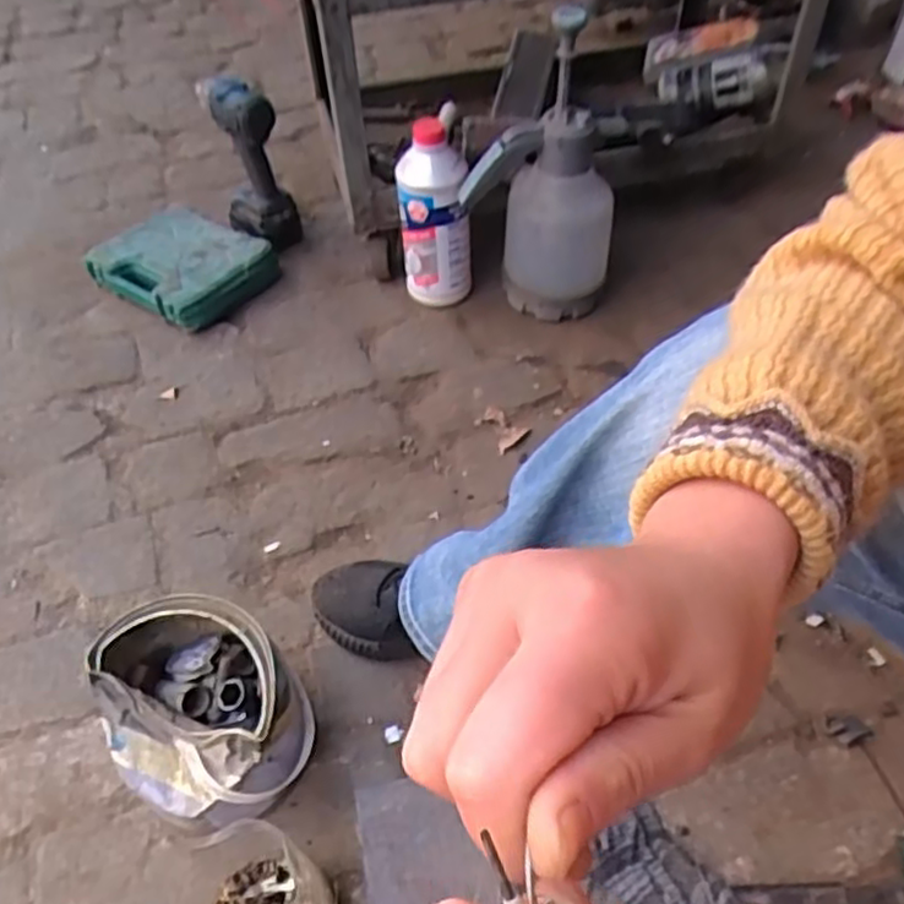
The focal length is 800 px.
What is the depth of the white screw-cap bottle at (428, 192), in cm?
110.4
